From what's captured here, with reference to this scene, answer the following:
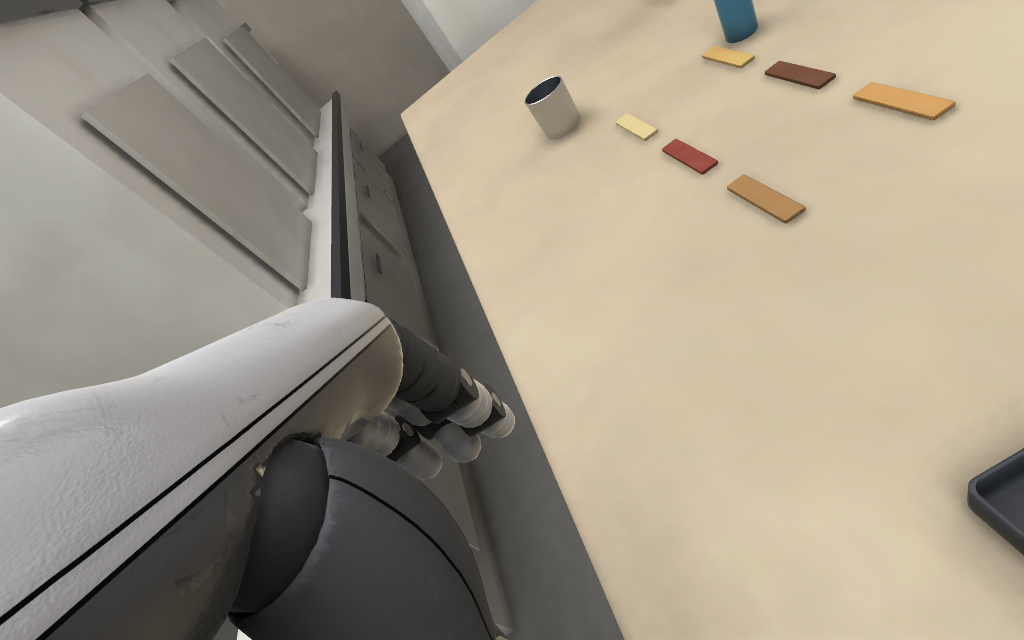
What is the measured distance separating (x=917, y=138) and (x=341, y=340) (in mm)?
732

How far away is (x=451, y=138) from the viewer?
1470 mm

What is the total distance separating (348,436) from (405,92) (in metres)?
4.97

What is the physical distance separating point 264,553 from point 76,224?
169.1cm

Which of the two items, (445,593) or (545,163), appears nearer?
(445,593)

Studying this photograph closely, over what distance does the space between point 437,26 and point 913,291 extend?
197.8cm

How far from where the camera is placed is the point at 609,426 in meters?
0.59

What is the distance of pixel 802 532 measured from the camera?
0.42 m

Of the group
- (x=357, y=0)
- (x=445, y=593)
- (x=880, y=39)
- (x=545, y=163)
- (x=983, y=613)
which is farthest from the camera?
(x=357, y=0)

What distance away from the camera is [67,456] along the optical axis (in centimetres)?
6.8

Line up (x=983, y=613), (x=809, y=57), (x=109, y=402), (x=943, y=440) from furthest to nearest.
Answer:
(x=809, y=57) > (x=943, y=440) > (x=983, y=613) > (x=109, y=402)

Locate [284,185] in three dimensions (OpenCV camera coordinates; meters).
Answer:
(-1.032, -0.610, 2.288)

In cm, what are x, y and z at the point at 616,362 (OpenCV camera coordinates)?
(13.3, 5.4, 64.0)

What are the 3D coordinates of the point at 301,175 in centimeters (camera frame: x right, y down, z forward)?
(-102.2, -70.1, 244.7)

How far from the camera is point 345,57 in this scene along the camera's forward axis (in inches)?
168.42

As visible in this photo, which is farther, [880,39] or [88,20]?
[88,20]

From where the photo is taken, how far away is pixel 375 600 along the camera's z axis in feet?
0.31

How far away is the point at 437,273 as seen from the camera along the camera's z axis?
9.227 feet

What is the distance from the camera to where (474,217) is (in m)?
1.09

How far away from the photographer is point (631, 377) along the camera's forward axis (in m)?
0.61

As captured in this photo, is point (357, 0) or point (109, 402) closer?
point (109, 402)

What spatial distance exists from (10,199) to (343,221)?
0.89 meters

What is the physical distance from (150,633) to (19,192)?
5.622ft
